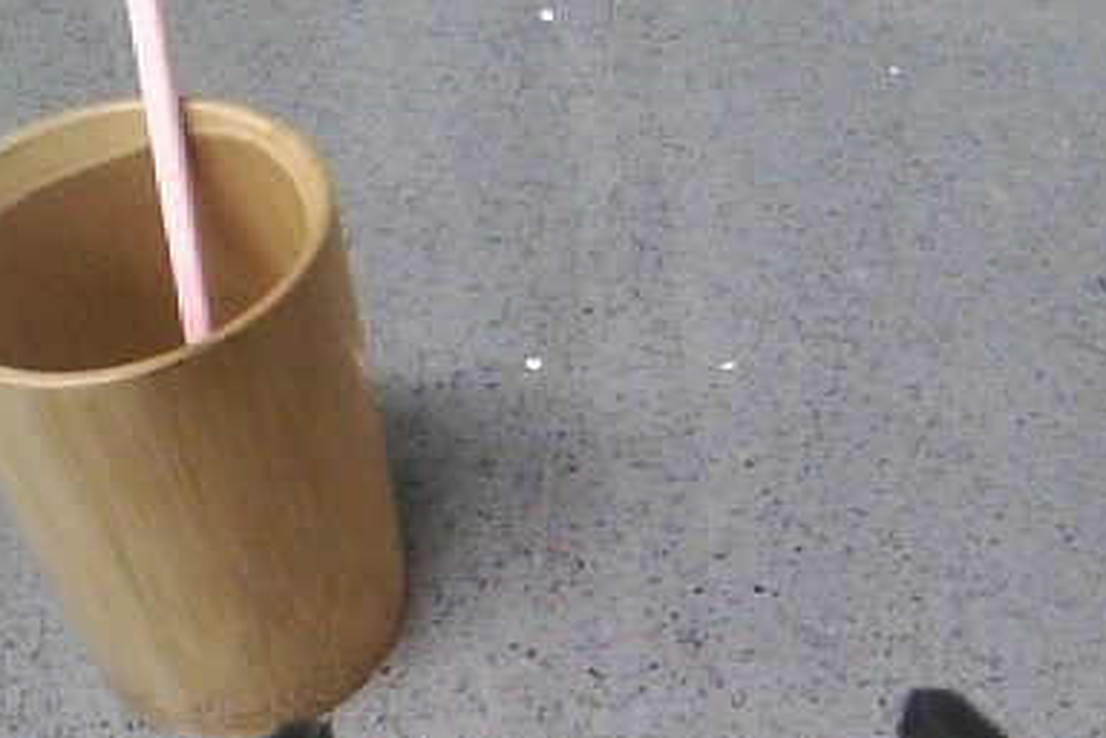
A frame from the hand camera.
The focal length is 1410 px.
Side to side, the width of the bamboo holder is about 7.5 cm.
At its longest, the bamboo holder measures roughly 14.5 cm.
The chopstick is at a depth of 28.2 cm.
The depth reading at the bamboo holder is 25.5 cm.
